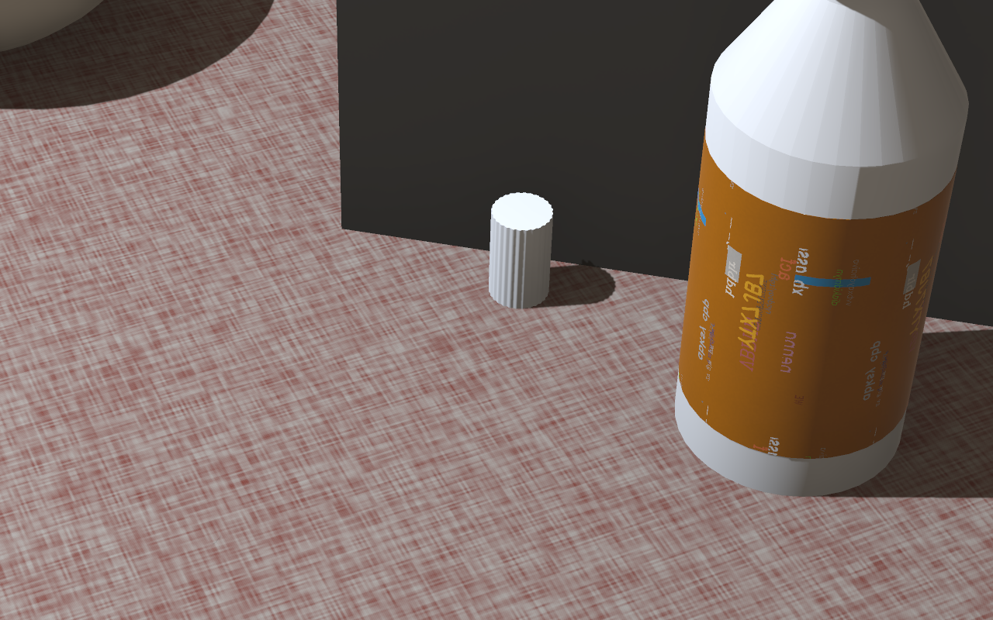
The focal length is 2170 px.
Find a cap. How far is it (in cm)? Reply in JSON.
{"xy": [520, 249], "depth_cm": 65.5}
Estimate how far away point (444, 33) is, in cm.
64.1
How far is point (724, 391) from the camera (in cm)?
59.8
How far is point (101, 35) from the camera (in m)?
0.778
